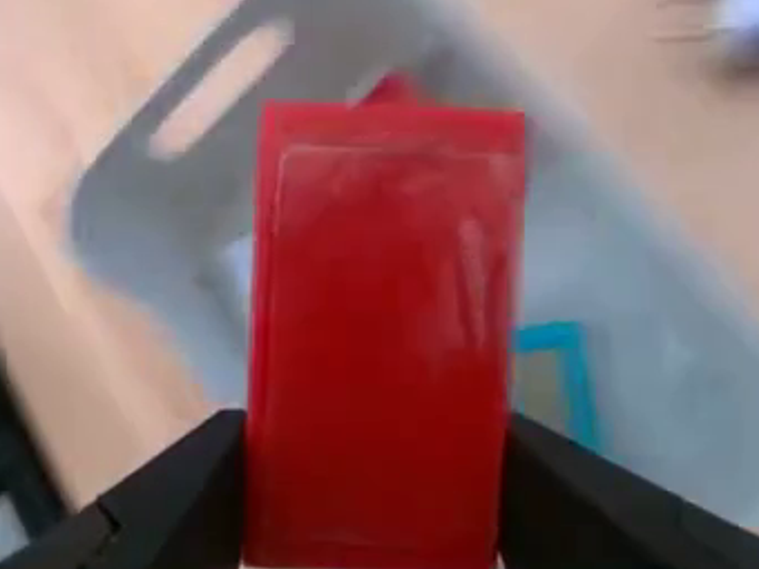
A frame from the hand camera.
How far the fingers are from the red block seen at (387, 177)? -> The gap from the gripper tips to the red block seen at (387, 177) is around 4.1 centimeters.
